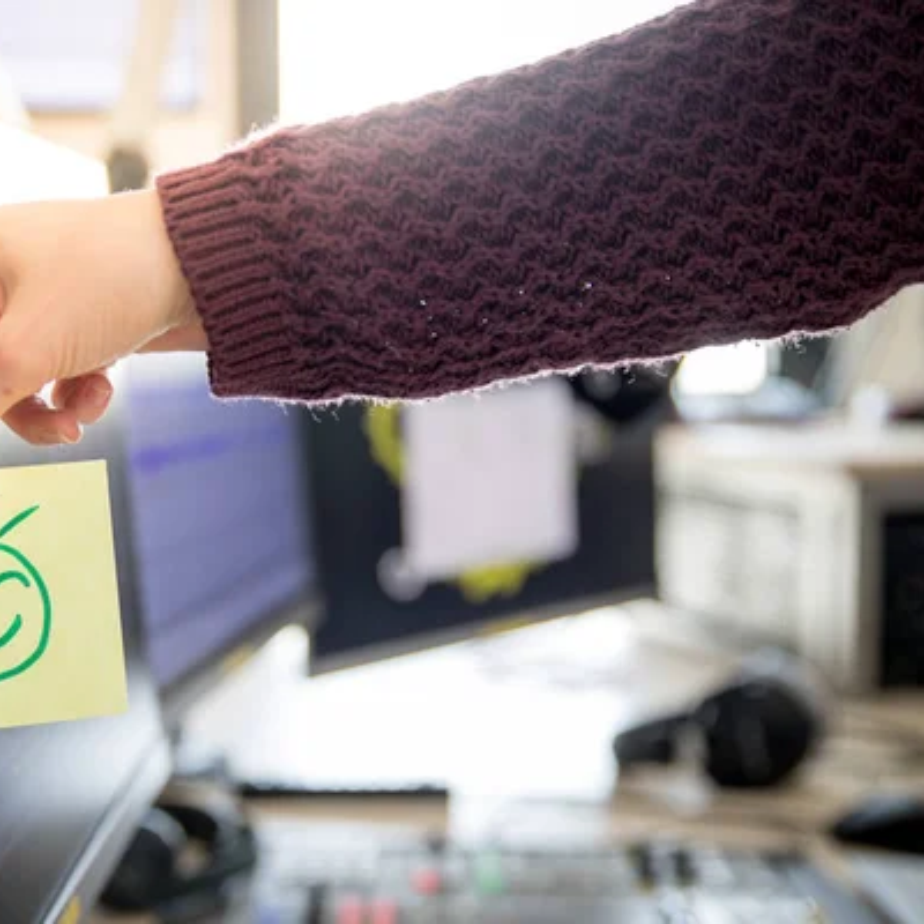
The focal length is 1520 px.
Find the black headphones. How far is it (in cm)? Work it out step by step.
Position in the image: (738, 726)
Edge pixels: (615, 758), (823, 703)
Size in the image = √((823 − 615)² + (758 − 703)²) = 215 px
Actual size ≈ 21.6 cm
Distance from the camera = focal length × actual size / size in the image = 1520 × 21.6 / 215 = 152.7 cm
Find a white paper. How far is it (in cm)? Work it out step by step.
Position in the image: (490, 479)
Edge pixels: (419, 574), (564, 384)
Size in the image = √((564 − 419)² + (574 − 384)²) = 239 px
Actual size ≈ 26.4 cm
Distance from the camera = focal length × actual size / size in the image = 1520 × 26.4 / 239 = 167.9 cm
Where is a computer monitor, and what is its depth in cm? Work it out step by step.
Position in the image: (474, 597)
Edge pixels: (322, 574), (650, 477)
Size in the image = √((650 − 322)² + (574 − 477)²) = 342 px
Actual size ≈ 36.8 cm
Distance from the camera = focal length × actual size / size in the image = 1520 × 36.8 / 342 = 163.6 cm
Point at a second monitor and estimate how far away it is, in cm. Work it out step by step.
Position in the image: (213, 523)
Edge pixels: (199, 356), (213, 680)
Size in the image = √((213 − 199)² + (680 − 356)²) = 324 px
Actual size ≈ 30.3 cm
Distance from the camera = focal length × actual size / size in the image = 1520 × 30.3 / 324 = 142.1 cm
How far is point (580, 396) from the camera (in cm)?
175.2
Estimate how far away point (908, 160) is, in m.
0.992
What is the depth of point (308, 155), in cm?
94.4
